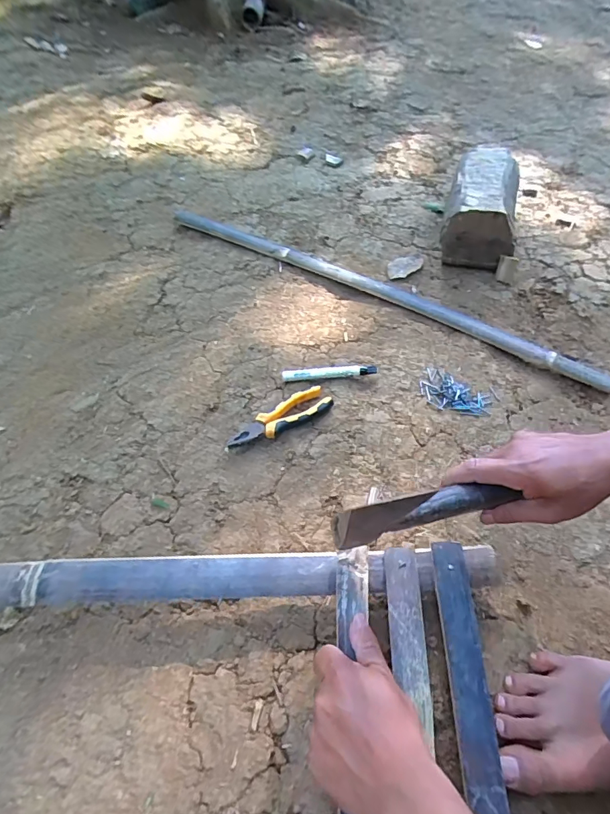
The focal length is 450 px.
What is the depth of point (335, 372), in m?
0.686
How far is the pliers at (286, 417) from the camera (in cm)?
63.8
